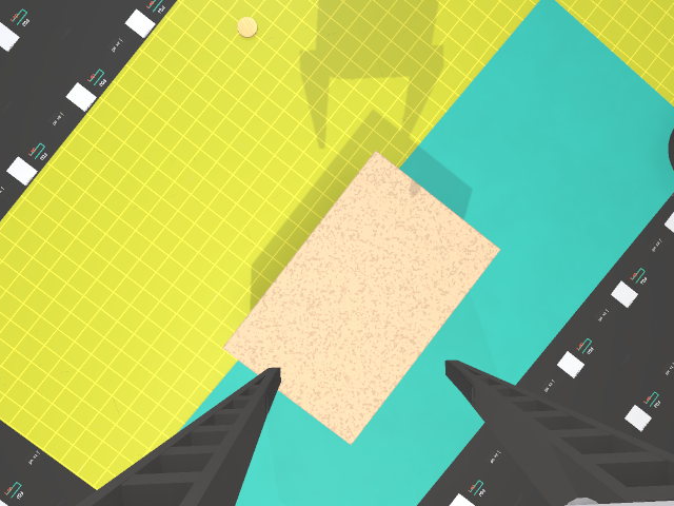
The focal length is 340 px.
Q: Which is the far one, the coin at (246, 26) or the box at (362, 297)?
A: The coin lies farther out.
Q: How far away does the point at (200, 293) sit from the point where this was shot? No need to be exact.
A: The camera is 35 cm from the point at (200, 293).
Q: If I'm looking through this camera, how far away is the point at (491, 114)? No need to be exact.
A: It's roughly 36 cm from the lens.
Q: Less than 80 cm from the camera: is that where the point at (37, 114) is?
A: no
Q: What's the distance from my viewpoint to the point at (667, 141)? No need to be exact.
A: About 37 cm from the camera.
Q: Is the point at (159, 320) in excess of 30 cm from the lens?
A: yes
